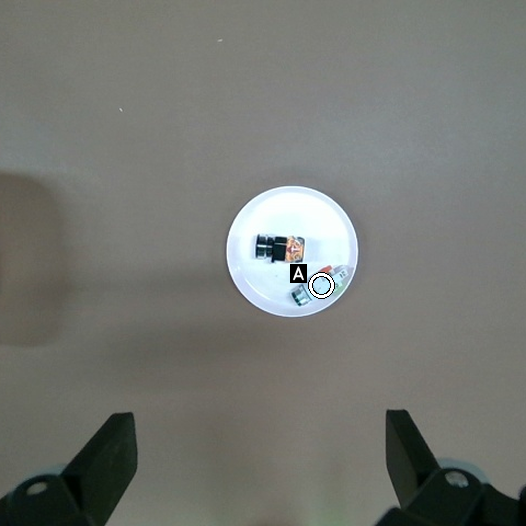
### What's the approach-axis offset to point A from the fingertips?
About 16.4 inches

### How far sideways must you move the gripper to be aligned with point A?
Right: 2.4 inches

